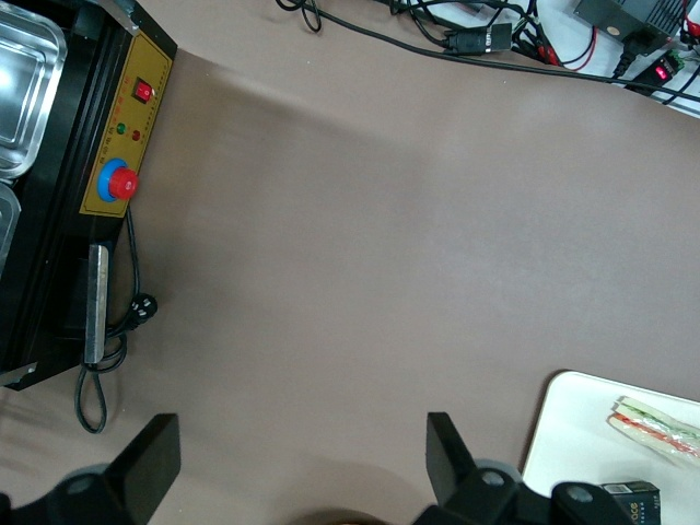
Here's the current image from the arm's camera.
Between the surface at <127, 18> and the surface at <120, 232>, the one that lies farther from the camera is the surface at <120, 232>.
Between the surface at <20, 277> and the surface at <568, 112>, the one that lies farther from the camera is the surface at <568, 112>.
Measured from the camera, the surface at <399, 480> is 60.5 centimeters away.
